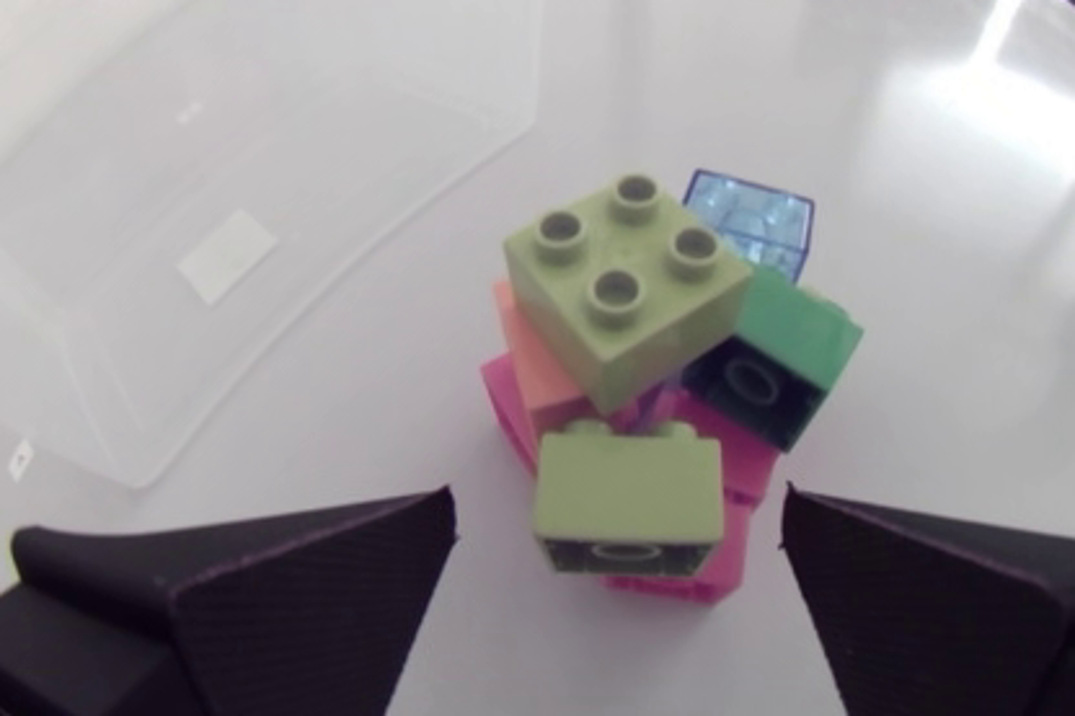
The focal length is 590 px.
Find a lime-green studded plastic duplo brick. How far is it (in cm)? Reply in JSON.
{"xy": [626, 275], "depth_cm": 9.0}
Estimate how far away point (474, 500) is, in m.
0.16
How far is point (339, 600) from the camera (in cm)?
6.5
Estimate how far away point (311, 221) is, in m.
0.22
